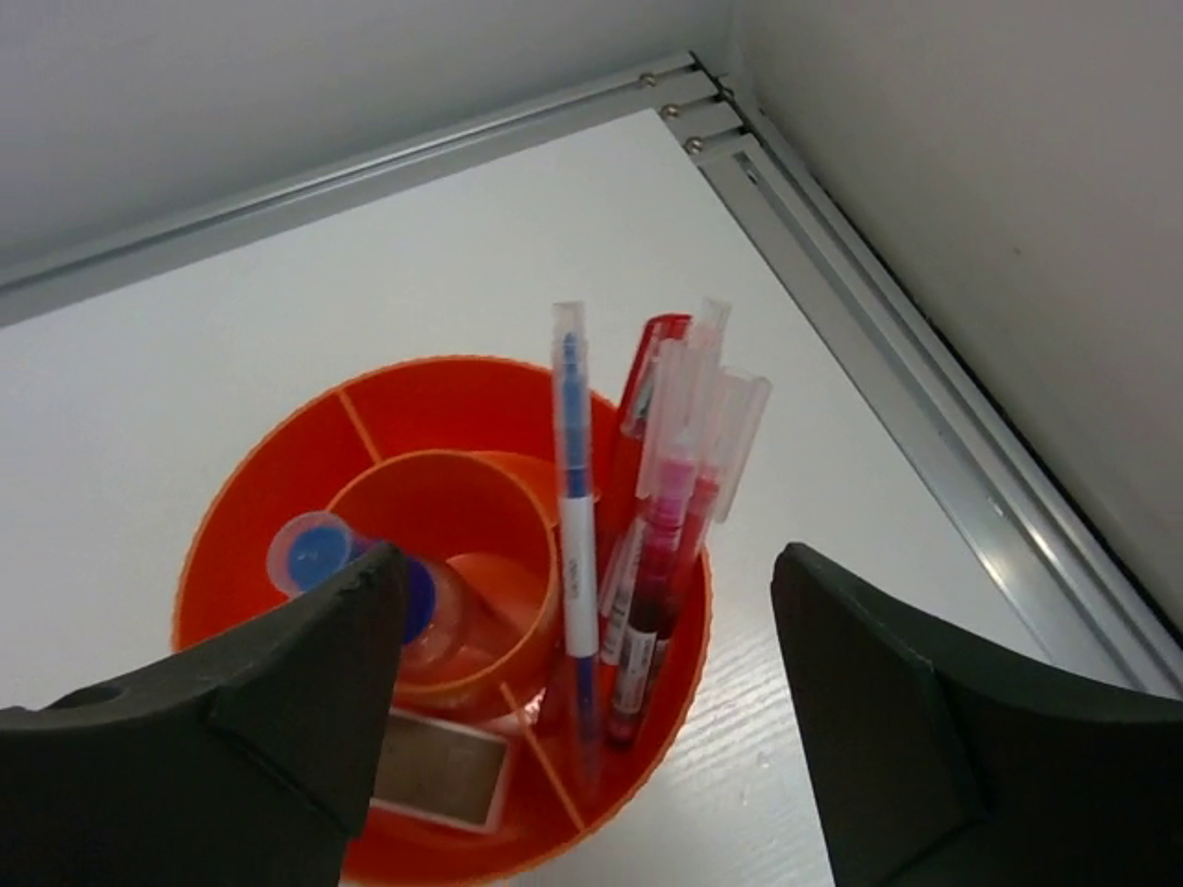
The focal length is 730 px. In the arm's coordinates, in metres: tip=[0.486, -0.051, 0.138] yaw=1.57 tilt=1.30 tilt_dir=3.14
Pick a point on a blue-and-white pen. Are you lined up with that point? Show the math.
Blue-and-white pen: pixel (577, 536)
Where the gripper would land if it went straight down: (590, 628)
Offset right in the picture ~ -0.004 m
Offset up in the picture ~ 0.022 m
Picture right, in the arm's axes = (cos(yaw), sin(yaw)) = (cos(1.57), sin(1.57)) = (0.001, 1.000)
Picture up, in the arm's axes = (-sin(yaw), cos(yaw)) = (-1.000, 0.001)
Move = offset right * picture right + offset up * picture up = -0.004 * (0.001, 1.000) + 0.022 * (-1.000, 0.001) = (-0.022, -0.004) m
Target = tip + move = (0.486, -0.051) + (-0.022, -0.004) = (0.464, -0.055) m
Distance to move = sqrt((-0.022)**2 + (-0.004)**2) = 0.022 m
Lined up (within 0.02 m)? 0.022 >= 0.02, so no
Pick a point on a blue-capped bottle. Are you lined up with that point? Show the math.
Blue-capped bottle: pixel (326, 555)
Where the gripper would land if it went straight down: (590, 628)
Offset right in the picture ~ -0.058 m
Offset up in the picture ~ 0.005 m
Picture right, in the arm's axes = (cos(yaw), sin(yaw)) = (cos(1.57), sin(1.57)) = (0.001, 1.000)
Picture up, in the arm's axes = (-sin(yaw), cos(yaw)) = (-1.000, 0.001)
Move = offset right * picture right + offset up * picture up = -0.058 * (0.001, 1.000) + 0.005 * (-1.000, 0.001) = (-0.005, -0.058) m
Target = tip + move = (0.486, -0.051) + (-0.005, -0.058) = (0.481, -0.109) m
Distance to move = sqrt((-0.005)**2 + (-0.058)**2) = 0.058 m
Lined up (within 0.02 m)? 0.058 >= 0.02, so no
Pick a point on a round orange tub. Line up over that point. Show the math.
Round orange tub: pixel (278, 485)
Where the gripper would land if it went straight down: (590, 628)
Offset right in the picture ~ -0.096 m
Offset up in the picture ~ 0.045 m
Picture right, in the arm's axes = (cos(yaw), sin(yaw)) = (cos(1.57), sin(1.57)) = (0.001, 1.000)
Picture up, in the arm's axes = (-sin(yaw), cos(yaw)) = (-1.000, 0.001)
Move = offset right * picture right + offset up * picture up = -0.096 * (0.001, 1.000) + 0.045 * (-1.000, 0.001) = (-0.045, -0.096) m
Target = tip + move = (0.486, -0.051) + (-0.045, -0.096) = (0.441, -0.147) m
Distance to move = sqrt((-0.045)**2 + (-0.096)**2) = 0.106 m
Lined up already (within 0.02 m)? 0.106 >= 0.02, so no
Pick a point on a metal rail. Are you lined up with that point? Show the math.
Metal rail: pixel (925, 407)
Where the gripper would land if it went straight down: (590, 628)
Offset right in the picture ~ 0.166 m
Offset up in the picture ~ 0.131 m
Picture right, in the arm's axes = (cos(yaw), sin(yaw)) = (cos(1.57), sin(1.57)) = (0.001, 1.000)
Picture up, in the arm's axes = (-sin(yaw), cos(yaw)) = (-1.000, 0.001)
Move = offset right * picture right + offset up * picture up = 0.166 * (0.001, 1.000) + 0.131 * (-1.000, 0.001) = (-0.131, 0.166) m
Target = tip + move = (0.486, -0.051) + (-0.131, 0.166) = (0.355, 0.115) m
Distance to move = sqrt((-0.131)**2 + 0.166**2) = 0.211 m
Lined up (within 0.02 m)? 0.211 >= 0.02, so no
